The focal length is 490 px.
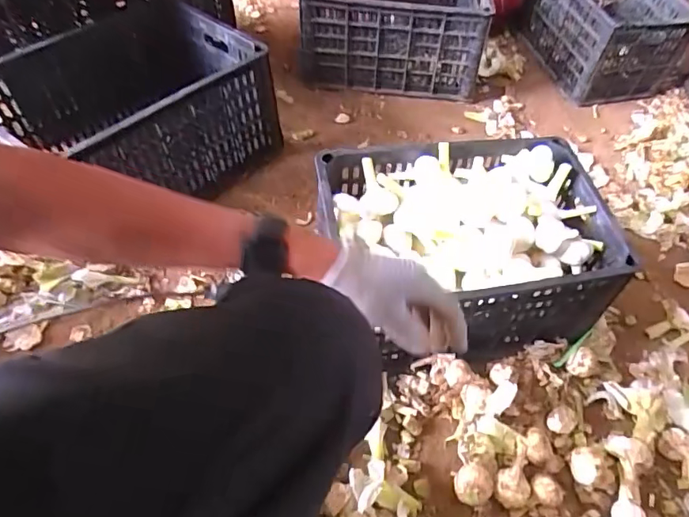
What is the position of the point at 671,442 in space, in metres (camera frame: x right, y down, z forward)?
(0.524, 0.293, 0.715)

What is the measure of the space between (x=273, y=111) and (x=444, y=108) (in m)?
0.471

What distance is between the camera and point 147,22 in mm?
1100

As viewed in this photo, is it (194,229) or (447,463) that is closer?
(194,229)

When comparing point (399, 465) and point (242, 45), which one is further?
point (242, 45)

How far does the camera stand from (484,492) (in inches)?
26.14

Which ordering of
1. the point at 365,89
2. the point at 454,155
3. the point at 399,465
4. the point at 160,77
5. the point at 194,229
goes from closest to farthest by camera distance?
1. the point at 194,229
2. the point at 399,465
3. the point at 454,155
4. the point at 160,77
5. the point at 365,89

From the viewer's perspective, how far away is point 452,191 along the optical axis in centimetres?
82.5

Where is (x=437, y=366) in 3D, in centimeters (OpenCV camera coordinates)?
(15.6, 17.8, 78.7)

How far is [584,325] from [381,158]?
0.454 meters

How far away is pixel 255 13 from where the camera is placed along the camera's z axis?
1.473 meters

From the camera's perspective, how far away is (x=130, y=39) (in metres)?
1.113

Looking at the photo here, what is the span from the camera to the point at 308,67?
1344 millimetres

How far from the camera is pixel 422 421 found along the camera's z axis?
76.5 cm

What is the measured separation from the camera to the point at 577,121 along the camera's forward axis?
1289 mm

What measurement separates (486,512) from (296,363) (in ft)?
1.779

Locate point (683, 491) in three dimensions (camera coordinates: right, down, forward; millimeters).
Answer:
(520, 357, 680)

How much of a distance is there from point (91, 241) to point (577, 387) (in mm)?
747

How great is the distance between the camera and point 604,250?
752 millimetres

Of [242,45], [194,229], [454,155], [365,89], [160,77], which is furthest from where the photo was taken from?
[365,89]

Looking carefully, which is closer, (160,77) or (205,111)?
(205,111)

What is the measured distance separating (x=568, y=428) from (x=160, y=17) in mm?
1105

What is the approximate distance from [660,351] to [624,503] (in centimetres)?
30.8
